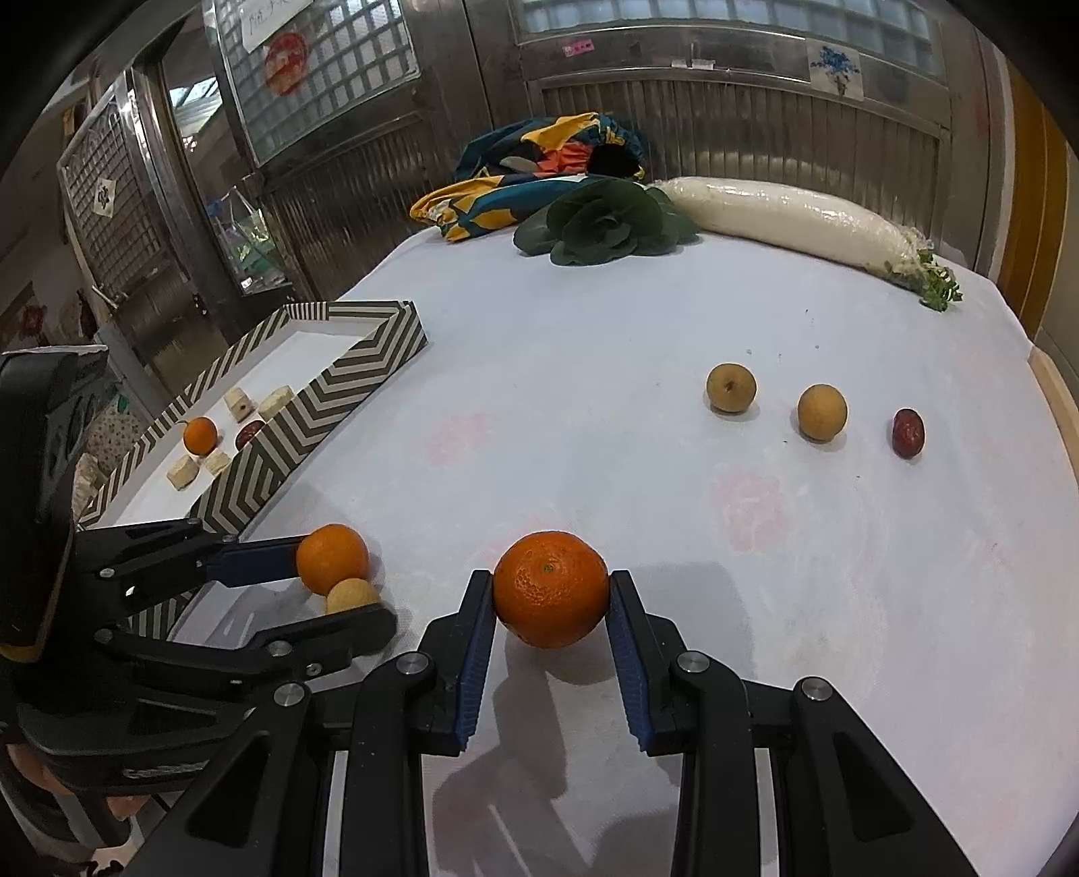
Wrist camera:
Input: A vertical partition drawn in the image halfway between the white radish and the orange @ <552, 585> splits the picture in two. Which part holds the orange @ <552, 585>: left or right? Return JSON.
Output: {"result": "left"}
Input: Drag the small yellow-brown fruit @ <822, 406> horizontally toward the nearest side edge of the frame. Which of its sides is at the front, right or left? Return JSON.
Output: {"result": "right"}
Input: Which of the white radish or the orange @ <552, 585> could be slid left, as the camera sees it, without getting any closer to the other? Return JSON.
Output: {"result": "the orange"}
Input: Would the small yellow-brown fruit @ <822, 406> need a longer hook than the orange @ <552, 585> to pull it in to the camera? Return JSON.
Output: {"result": "yes"}
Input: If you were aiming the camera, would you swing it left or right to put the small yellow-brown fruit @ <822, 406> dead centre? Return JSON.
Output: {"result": "right"}
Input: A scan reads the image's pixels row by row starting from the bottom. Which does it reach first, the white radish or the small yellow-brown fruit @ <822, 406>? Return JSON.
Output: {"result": "the small yellow-brown fruit"}
